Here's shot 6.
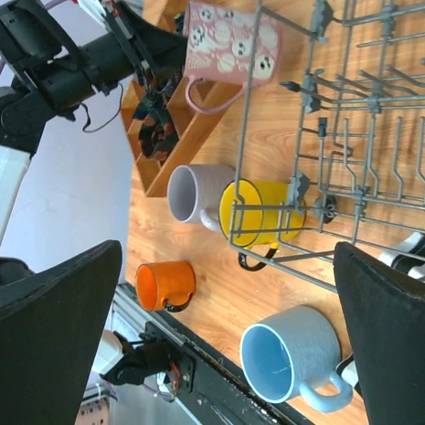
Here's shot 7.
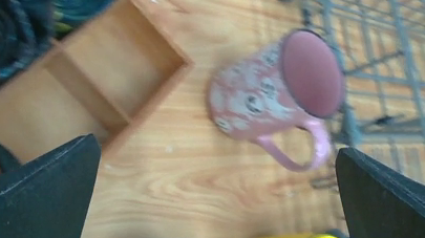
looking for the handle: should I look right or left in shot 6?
right

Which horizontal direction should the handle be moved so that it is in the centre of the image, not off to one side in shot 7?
left

